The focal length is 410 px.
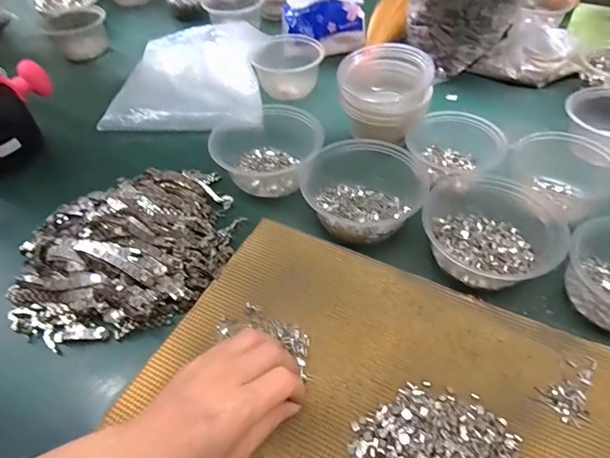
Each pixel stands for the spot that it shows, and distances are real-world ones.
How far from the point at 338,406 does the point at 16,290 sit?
1.109ft

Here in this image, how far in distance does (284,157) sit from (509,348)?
0.35 meters

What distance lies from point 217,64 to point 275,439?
554 mm

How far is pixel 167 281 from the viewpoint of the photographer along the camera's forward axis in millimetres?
400

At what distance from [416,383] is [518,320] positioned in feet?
0.41

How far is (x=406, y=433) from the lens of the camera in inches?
11.99

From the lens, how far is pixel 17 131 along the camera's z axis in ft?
1.79

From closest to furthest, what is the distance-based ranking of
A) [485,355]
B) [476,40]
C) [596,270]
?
[485,355] → [596,270] → [476,40]

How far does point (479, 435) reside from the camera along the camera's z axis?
0.30 meters

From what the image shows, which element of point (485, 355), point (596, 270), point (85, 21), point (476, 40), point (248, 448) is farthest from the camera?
point (85, 21)

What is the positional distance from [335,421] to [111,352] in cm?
22.1

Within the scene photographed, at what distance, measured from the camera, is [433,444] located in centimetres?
29.8

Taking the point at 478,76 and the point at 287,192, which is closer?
the point at 287,192

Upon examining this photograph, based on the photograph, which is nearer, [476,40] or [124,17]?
[476,40]

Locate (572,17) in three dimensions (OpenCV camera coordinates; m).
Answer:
(0.495, -0.389, 0.759)

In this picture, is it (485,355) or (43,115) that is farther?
(43,115)

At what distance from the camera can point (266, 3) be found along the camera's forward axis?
820 mm

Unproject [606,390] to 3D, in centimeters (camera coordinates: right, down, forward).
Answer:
(25.1, 13.4, 32.9)

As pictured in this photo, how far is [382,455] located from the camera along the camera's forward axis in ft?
0.99

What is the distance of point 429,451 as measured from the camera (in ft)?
0.97

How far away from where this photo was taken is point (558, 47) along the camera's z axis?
0.62 m

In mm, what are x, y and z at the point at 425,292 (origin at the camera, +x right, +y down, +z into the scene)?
(121, 64, 403)

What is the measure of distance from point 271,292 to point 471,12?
508mm
